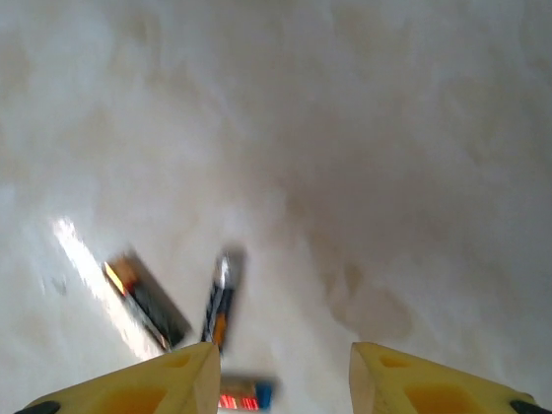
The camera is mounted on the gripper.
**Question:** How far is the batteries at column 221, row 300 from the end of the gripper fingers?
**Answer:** 0.063m

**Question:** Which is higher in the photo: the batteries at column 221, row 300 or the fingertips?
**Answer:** the batteries at column 221, row 300

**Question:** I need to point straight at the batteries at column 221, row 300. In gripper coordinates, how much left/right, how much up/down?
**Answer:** left: 0.025m, then down: 0.023m

